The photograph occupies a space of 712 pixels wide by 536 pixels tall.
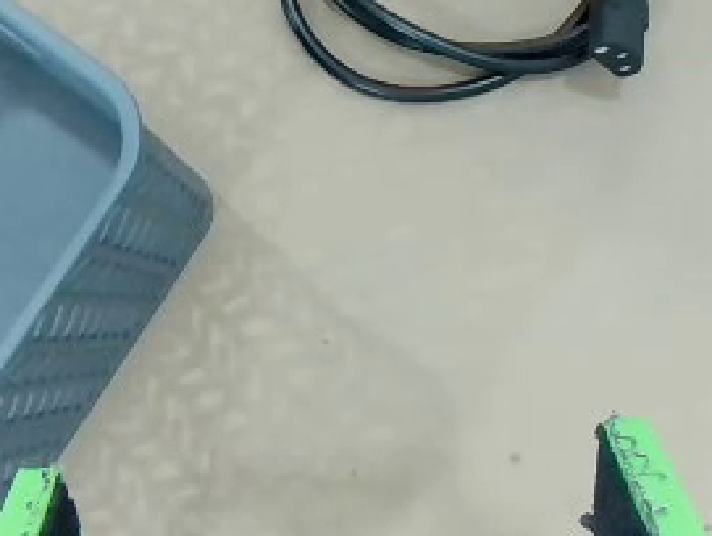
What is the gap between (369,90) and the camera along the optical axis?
373 mm

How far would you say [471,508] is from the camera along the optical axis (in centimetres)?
36.3

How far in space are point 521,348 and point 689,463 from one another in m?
0.083

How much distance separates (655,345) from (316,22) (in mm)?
189

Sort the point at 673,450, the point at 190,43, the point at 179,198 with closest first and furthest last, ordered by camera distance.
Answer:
the point at 179,198 < the point at 673,450 < the point at 190,43

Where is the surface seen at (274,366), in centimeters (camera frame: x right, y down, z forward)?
(-3.2, 3.9, 37.4)

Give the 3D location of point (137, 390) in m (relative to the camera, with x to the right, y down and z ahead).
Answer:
(-0.088, 0.051, 0.379)

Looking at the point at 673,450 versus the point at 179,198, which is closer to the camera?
the point at 179,198

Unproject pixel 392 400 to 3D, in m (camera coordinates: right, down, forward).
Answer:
(0.014, 0.052, 0.369)

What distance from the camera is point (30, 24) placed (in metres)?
0.260

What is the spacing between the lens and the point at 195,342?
378 mm

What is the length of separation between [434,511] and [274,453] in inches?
2.63

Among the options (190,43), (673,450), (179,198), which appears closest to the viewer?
(179,198)

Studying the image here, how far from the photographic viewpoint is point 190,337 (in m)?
0.378

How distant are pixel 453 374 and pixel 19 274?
0.602 feet

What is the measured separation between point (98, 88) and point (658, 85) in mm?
224

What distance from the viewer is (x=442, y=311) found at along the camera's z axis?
36.9 cm

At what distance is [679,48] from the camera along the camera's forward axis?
0.366 m

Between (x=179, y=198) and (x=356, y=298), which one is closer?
(x=179, y=198)

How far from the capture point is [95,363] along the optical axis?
343 mm

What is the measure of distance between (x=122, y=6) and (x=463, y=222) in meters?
0.173

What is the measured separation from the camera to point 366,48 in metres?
0.378
